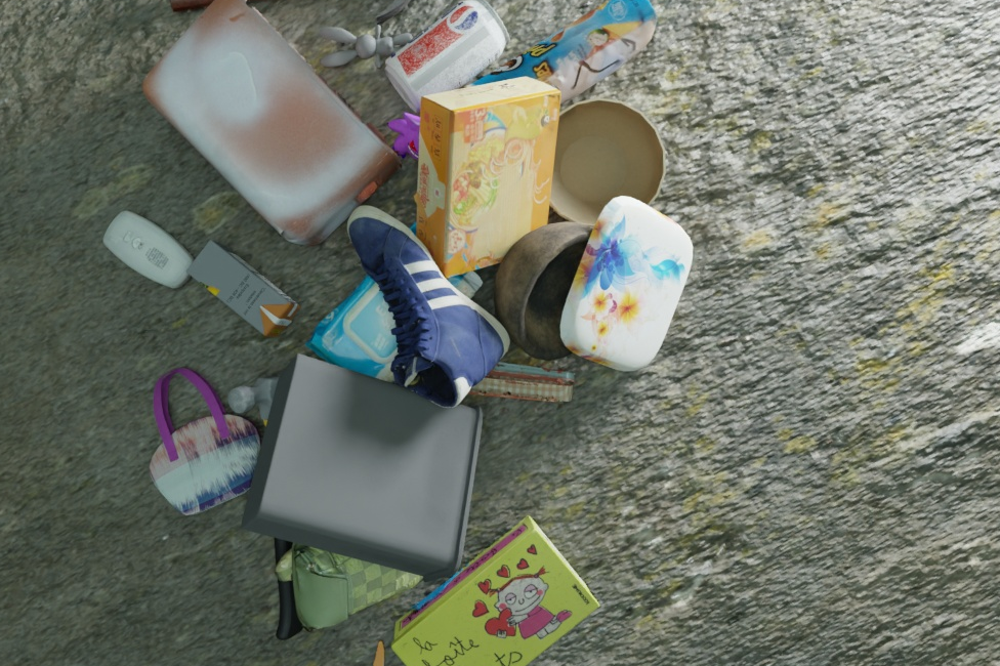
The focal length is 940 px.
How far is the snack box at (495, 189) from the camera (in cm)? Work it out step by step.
Endpoints: (484, 84), (484, 268)
Actual size ≈ 20.5 cm
Size in pixels = 268 − 84 = 184 px
Depth = focal length × actual size / size in pixels = 940 × 20.5 / 184 = 104.7 cm
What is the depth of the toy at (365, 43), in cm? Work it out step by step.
Endpoints: (323, 38), (411, 34)
Actual size ≈ 10.7 cm
Size in pixels = √((411 − 323)² + (38 − 34)²) = 88 px
Depth = focal length × actual size / size in pixels = 940 × 10.7 / 88 = 114.3 cm
